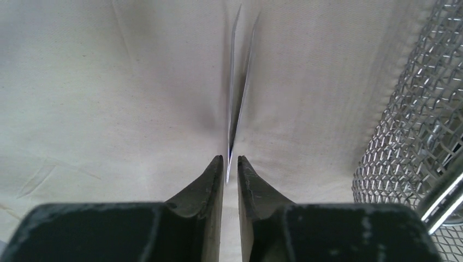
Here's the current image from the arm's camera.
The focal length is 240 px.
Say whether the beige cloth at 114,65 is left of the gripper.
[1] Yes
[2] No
1

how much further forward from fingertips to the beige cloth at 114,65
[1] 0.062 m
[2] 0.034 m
2

